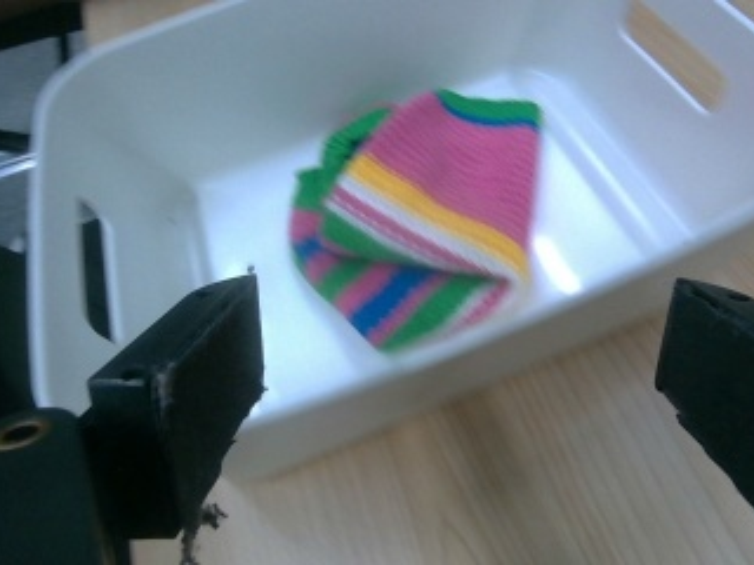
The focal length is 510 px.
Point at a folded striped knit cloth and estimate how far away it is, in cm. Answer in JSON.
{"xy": [430, 217], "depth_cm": 24.3}
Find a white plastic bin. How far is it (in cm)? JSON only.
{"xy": [738, 177], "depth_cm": 23.4}
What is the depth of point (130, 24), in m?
0.409
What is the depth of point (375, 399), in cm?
18.1
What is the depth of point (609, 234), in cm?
26.5
